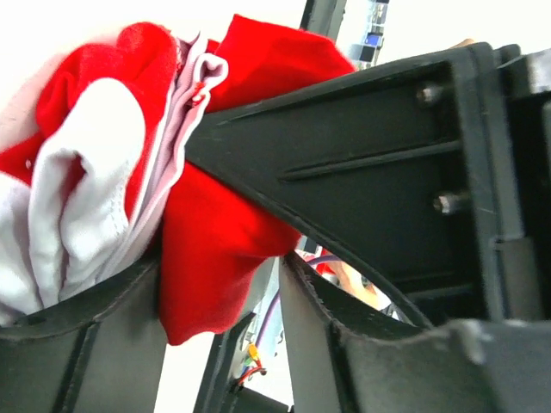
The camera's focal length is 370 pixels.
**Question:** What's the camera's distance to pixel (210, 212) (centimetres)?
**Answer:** 11.0 centimetres

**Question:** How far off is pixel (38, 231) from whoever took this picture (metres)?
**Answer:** 0.078 metres

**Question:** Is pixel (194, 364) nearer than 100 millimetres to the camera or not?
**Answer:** no

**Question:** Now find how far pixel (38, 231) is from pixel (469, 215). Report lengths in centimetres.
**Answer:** 10.5 centimetres

